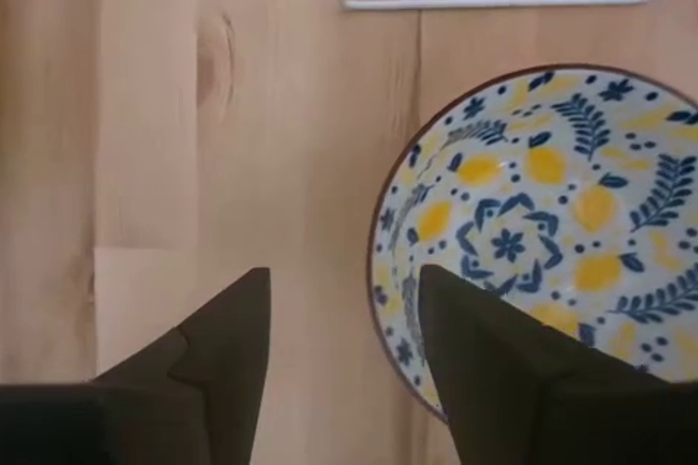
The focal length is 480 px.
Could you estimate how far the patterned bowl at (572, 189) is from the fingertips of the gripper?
Close to 4.7 inches.
